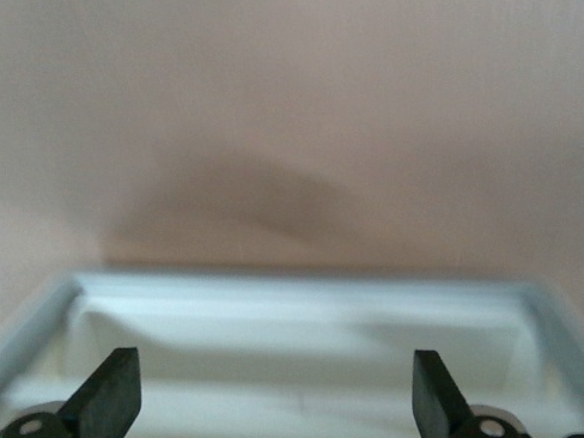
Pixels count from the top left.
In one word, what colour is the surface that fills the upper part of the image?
Brown
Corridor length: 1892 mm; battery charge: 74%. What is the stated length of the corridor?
1892 mm
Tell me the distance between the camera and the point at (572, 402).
21.3 cm
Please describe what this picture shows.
The picture shows a blurry, close view of a pale, rimmed, tray-like object against a plain brownish surface, with the dark fingers of a gripper in the foreground.
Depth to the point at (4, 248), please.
28.9 cm
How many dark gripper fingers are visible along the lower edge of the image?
Two fingers
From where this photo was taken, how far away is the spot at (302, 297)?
26.3 cm
